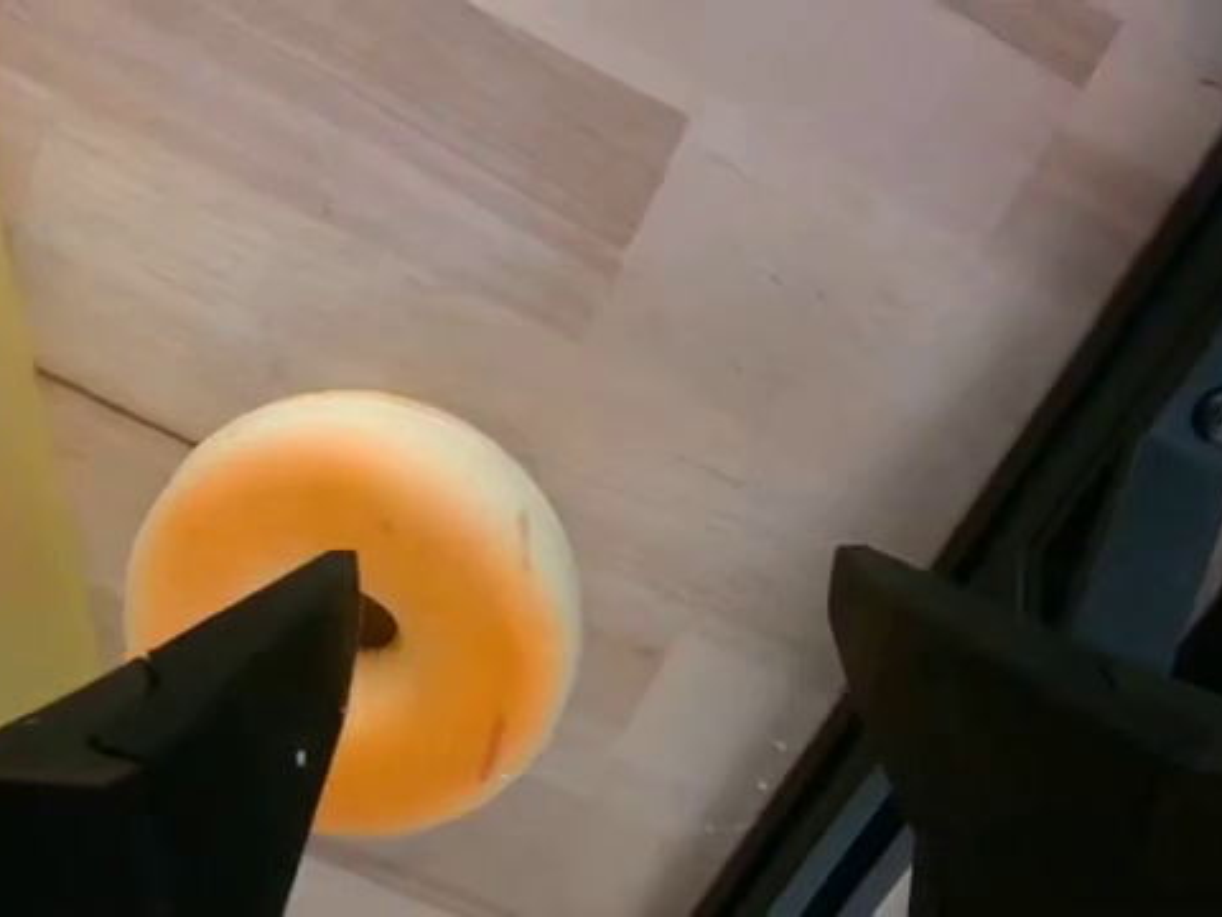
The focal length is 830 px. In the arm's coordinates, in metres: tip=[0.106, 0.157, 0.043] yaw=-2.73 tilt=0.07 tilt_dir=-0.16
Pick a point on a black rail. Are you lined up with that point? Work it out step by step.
Black rail: at (1154, 510)
Where the gripper would land: (610, 465)
Error right in the picture ≈ 0.084 m
Error up in the picture ≈ 0.005 m, after correcting for the viewing angle (in raw pixels, the point is below the landing spot)
Picture right, in the arm's axes = (cos(yaw), sin(yaw)) = (cos(-2.73), sin(-2.73)) = (-0.916, -0.400)
Picture up, in the arm's axes = (-sin(yaw), cos(yaw)) = (0.400, -0.916)
Move = error right × picture right + error up × picture up = 0.084 × (-0.916, -0.400) + 0.005 × (0.400, -0.916) = (-0.075, -0.038) m
New position = tip + move = (0.106, 0.157) + (-0.075, -0.038) = (0.031, 0.119) m
Length of the move = √((-0.075)² + (-0.038)²) = 0.084 m
Lined up (within 0.02 m)? 0.084 ≥ 0.02, so no
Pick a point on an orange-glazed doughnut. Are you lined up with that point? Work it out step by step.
Orange-glazed doughnut: at (426, 574)
Where the gripper would land: (610, 465)
Error right in the picture ≈ -0.031 m
Error up in the picture ≈ -0.011 m
Picture right, in the arm's axes = (cos(yaw), sin(yaw)) = (cos(-2.73), sin(-2.73)) = (-0.916, -0.400)
Picture up, in the arm's axes = (-sin(yaw), cos(yaw)) = (0.400, -0.916)
Move = error right × picture right + error up × picture up = -0.031 × (-0.916, -0.400) + (-0.011) × (0.400, -0.916) = (0.024, 0.022) m
New position = tip + move = (0.106, 0.157) + (0.024, 0.022) = (0.130, 0.179) m
Length of the move = √(0.024² + 0.022²) = 0.033 m
Lined up (within 0.02 m)? 0.033 ≥ 0.02, so no
